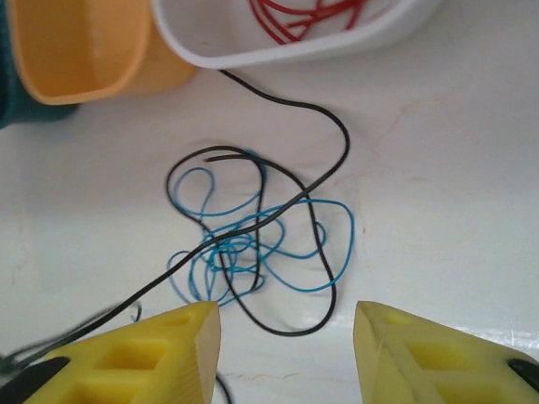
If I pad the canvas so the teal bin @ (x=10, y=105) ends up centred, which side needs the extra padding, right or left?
left
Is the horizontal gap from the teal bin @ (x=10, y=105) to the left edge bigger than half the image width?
no
